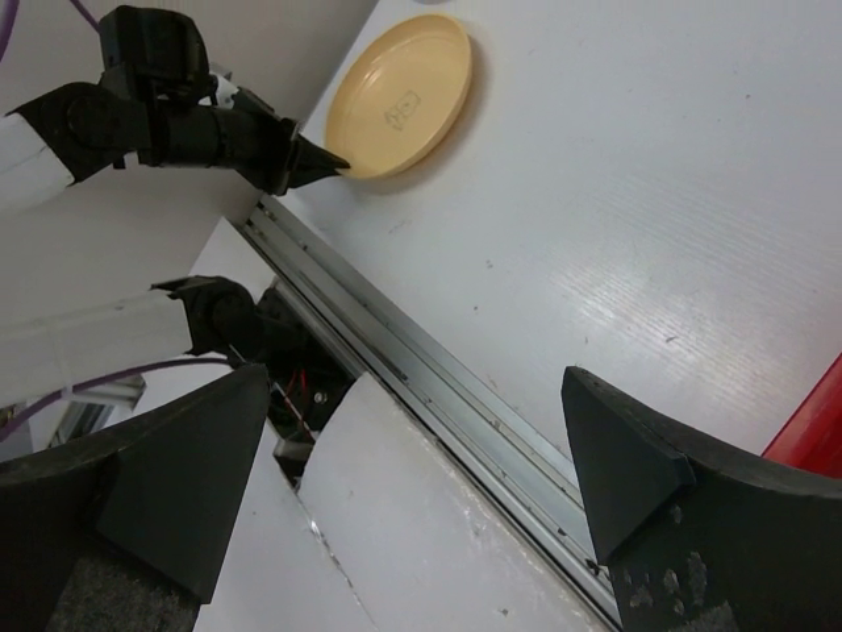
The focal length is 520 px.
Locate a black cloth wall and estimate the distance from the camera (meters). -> No black cloth wall in view.
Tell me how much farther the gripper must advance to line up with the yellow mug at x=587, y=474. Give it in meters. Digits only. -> Not in view.
